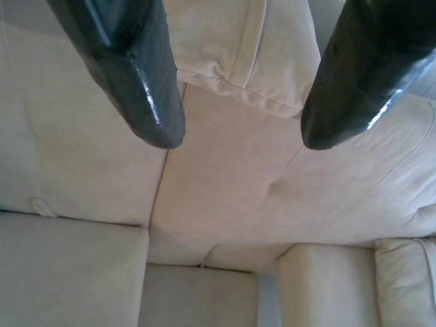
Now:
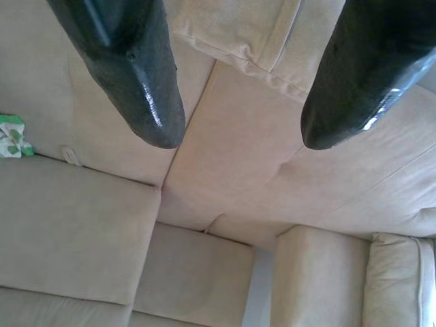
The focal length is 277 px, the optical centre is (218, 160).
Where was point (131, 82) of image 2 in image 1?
on the gripper
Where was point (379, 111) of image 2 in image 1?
on the gripper
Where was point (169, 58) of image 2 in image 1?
on the gripper
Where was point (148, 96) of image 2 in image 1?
on the gripper
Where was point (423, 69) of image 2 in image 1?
on the gripper
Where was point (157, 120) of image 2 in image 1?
on the gripper
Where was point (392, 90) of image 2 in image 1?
on the gripper
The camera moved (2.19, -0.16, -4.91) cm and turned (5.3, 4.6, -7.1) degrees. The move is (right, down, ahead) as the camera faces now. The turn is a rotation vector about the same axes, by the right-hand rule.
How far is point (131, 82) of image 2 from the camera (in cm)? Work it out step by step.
Match in image 1: it moves with the camera, so can't triangulate
Depth by eye ≈ 6.1 cm
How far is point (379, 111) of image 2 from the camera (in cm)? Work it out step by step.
Match in image 1: it moves with the camera, so can't triangulate
Depth by eye ≈ 6.9 cm
